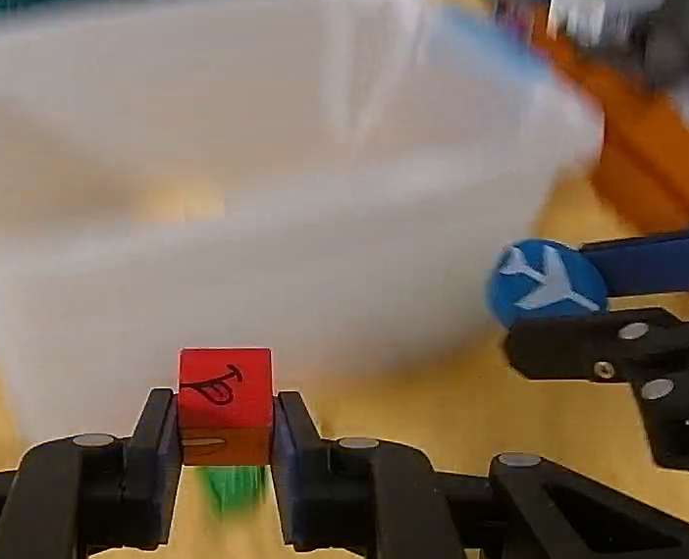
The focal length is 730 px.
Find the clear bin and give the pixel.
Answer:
(226, 176)

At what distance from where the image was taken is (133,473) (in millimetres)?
98

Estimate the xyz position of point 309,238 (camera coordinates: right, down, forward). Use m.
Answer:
(-0.012, -0.014, 0.245)

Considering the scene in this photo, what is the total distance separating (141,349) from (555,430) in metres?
0.189

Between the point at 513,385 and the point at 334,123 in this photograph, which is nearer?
the point at 513,385

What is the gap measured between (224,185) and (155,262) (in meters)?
0.193

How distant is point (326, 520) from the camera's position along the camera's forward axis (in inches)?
3.93

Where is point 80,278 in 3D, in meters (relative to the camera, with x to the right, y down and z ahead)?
(-0.079, 0.000, 0.211)

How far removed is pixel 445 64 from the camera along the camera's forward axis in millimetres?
363

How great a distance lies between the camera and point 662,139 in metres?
0.433

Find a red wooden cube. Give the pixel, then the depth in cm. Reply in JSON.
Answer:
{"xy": [226, 391], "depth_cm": 13.8}

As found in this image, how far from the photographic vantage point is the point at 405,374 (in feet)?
1.119

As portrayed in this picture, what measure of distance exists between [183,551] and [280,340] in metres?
0.090

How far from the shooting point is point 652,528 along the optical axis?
8.1 cm

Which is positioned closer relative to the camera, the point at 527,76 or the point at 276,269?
the point at 276,269

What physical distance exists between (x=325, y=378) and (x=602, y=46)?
30.2 centimetres

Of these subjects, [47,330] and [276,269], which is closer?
[47,330]

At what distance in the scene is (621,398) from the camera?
1.116 feet

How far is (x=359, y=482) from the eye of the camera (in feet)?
0.337
